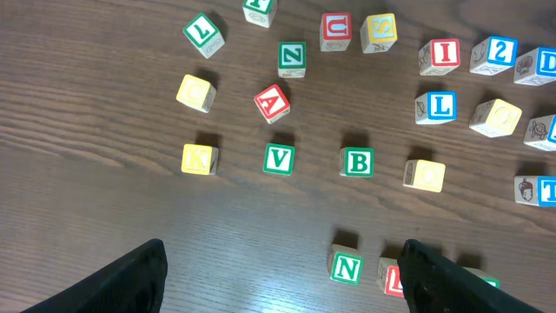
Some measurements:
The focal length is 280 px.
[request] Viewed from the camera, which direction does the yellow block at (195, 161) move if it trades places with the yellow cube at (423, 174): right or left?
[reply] right
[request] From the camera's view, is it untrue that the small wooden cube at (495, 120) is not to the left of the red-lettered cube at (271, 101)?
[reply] no
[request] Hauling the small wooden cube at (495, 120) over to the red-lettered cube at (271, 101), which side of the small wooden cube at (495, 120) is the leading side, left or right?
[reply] left
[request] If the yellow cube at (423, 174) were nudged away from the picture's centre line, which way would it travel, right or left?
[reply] right
